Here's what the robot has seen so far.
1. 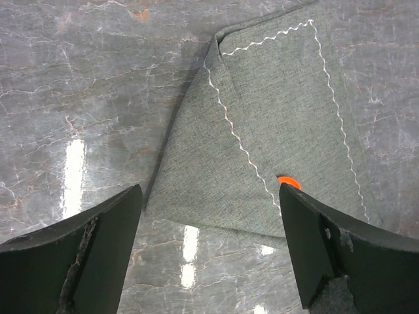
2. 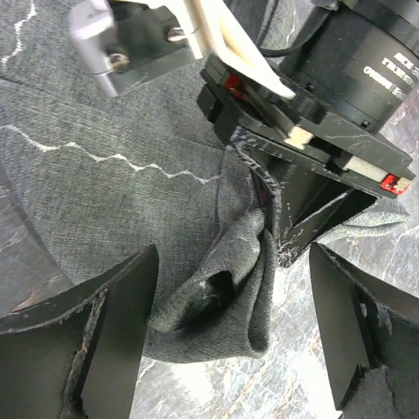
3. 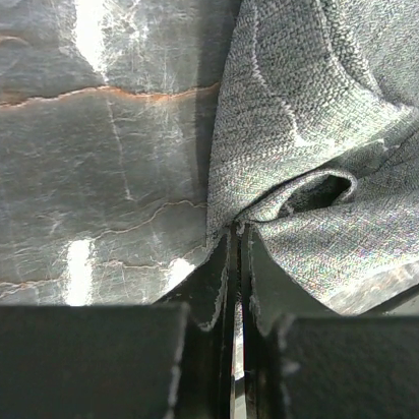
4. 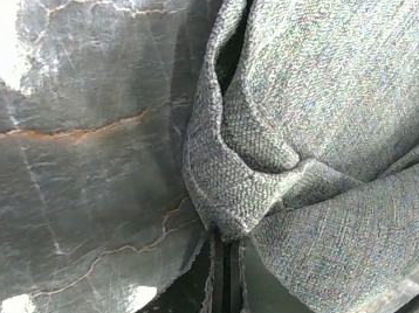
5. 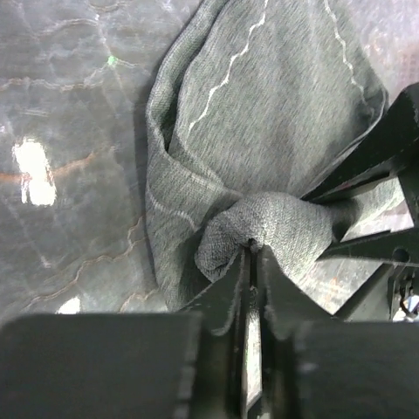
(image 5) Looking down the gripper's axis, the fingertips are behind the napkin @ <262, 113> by 3.6 inches.
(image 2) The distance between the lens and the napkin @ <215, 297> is 7.1 inches.
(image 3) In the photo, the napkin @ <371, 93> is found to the right of the gripper.
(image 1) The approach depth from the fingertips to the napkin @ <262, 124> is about 6.6 inches.
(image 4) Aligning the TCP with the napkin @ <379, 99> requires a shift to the right.
